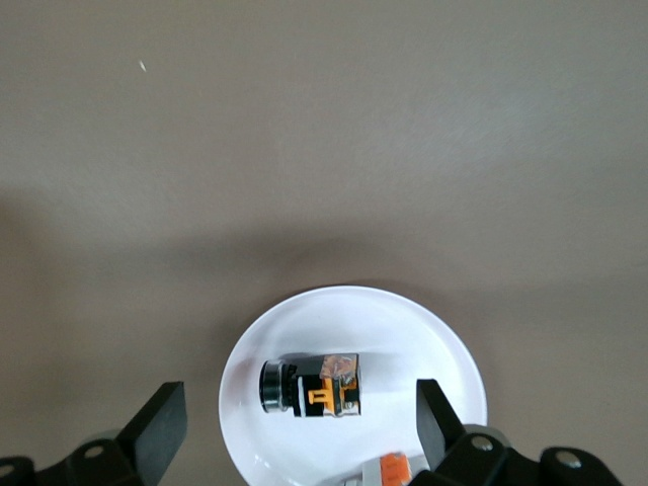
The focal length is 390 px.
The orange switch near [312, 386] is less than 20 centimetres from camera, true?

no

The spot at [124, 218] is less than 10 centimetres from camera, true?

no

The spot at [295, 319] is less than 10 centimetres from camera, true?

no

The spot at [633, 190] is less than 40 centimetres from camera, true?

yes

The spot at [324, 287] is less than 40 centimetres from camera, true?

yes

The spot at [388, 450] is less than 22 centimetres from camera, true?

no

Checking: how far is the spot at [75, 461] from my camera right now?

Maybe 9.9 centimetres.

